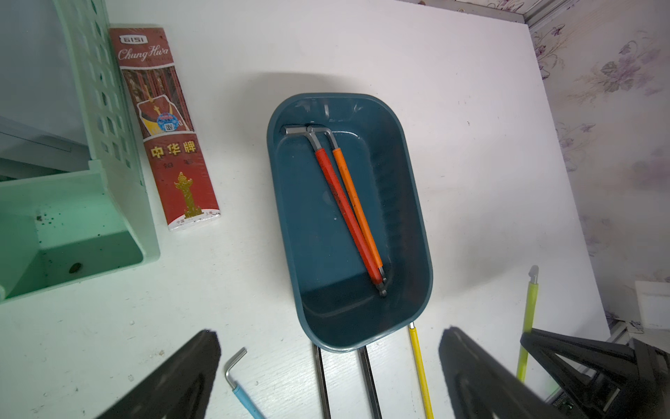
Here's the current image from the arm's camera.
In the gripper's own frame, what is the left/right and up/down move toward the red cardboard pencil carton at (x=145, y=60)? Use centimetres. Round it.
=> left: 19, up: 10
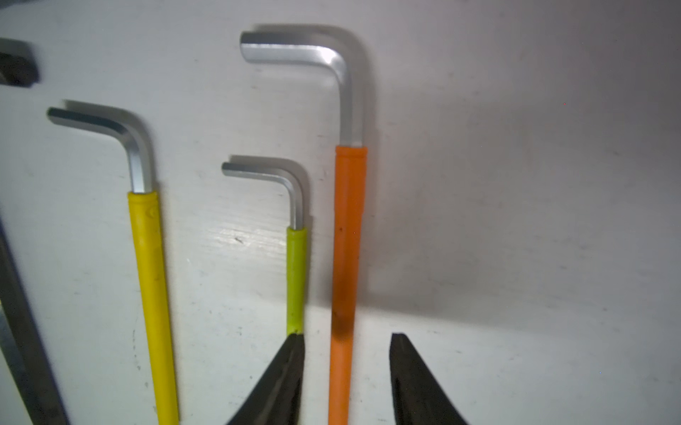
In the gripper's own frame, what is the left/right and up/down move toward the lime-green hex key? Use centimetres. Round it.
=> left: 4, up: 6
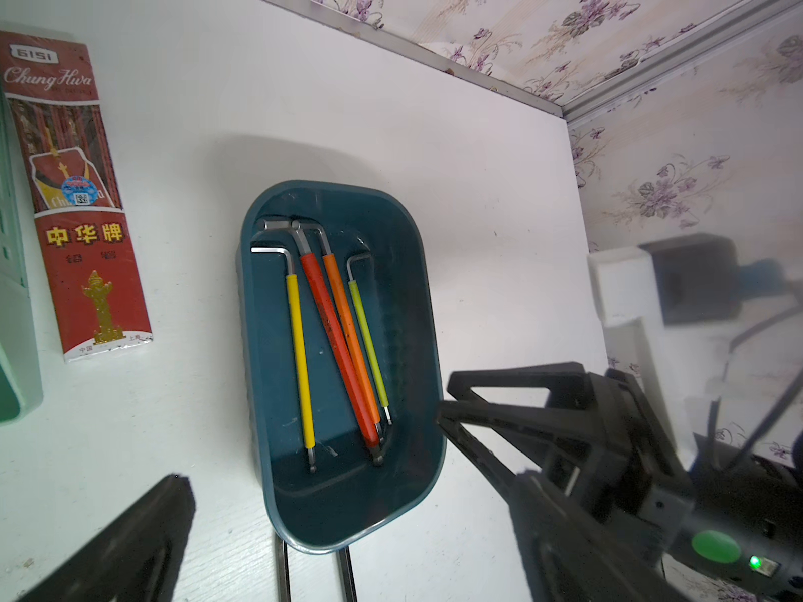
In the gripper's own frame, what is the left/right and up/down move toward the red cardboard pencil carton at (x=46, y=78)? Use centimetres. Round it.
=> left: 20, up: 11
